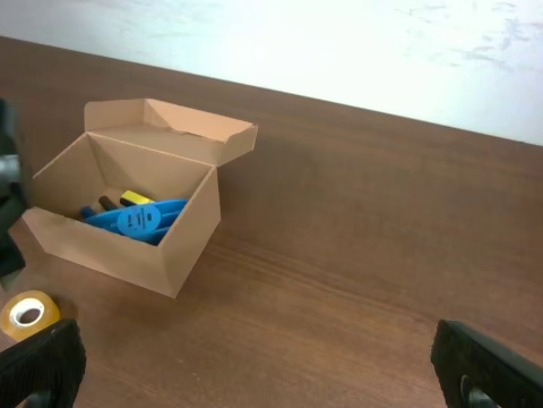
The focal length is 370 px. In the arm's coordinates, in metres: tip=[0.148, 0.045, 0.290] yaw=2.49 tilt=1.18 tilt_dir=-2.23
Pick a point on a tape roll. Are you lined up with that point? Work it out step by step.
Tape roll: pixel (29, 313)
Spot straight below the gripper: below the picture
Gap right in the picture ≈ -0.259 m
Gap up in the picture ≈ 0.151 m
Picture right, in the arm's axes = (cos(yaw), sin(yaw)) = (cos(2.49), sin(2.49)) = (-0.795, 0.606)
Picture up, in the arm's axes = (-sin(yaw), cos(yaw)) = (-0.606, -0.795)
Move = gap right × picture right + gap up × picture up = -0.259 × (-0.795, 0.606) + 0.151 × (-0.606, -0.795) = (0.114, -0.277) m
Goal = tip + move = (0.148, 0.045) + (0.114, -0.277) = (0.262, -0.232) m
Distance to move = √(0.114² + (-0.277)²) = 0.300 m
Lined up (within 0.02 m)? 0.300 ≥ 0.02, so no
